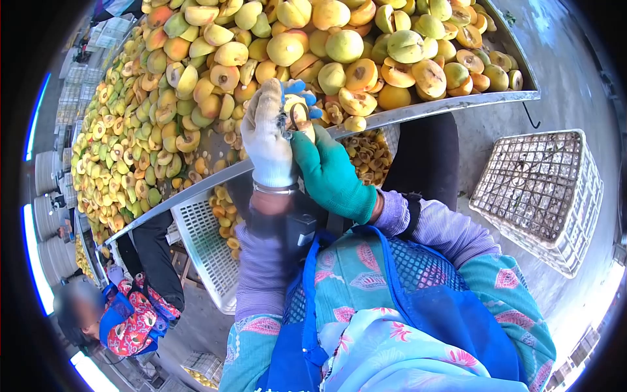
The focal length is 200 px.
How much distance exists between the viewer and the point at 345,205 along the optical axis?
23.3 cm

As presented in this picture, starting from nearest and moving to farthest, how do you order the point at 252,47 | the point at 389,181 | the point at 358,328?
the point at 358,328 → the point at 252,47 → the point at 389,181

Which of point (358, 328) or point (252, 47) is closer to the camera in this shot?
point (358, 328)

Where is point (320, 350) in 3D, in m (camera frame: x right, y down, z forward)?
(-0.007, 0.128, 0.132)

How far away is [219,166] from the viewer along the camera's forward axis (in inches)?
15.49

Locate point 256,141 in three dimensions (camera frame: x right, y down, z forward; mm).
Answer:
(-73, -56, 188)

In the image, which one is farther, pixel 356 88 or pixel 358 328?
pixel 356 88

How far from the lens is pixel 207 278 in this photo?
64.1 centimetres

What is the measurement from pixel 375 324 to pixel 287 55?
374 millimetres

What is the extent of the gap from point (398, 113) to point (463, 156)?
2.007ft

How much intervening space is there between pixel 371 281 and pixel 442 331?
104 mm

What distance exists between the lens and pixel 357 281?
21.4 cm

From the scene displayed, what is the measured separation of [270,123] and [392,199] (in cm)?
17.1

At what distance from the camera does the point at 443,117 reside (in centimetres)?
35.7

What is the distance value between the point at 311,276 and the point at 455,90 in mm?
378

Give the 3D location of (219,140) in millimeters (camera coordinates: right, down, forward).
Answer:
(-244, -127, 388)

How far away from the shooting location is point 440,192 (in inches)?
13.88

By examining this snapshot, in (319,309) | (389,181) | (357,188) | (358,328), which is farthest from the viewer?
(389,181)

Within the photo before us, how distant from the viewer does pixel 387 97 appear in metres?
0.304

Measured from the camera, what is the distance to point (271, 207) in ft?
0.792

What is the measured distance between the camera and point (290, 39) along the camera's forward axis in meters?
0.240

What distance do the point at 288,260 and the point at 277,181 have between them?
11.1cm

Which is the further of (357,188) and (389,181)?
(389,181)
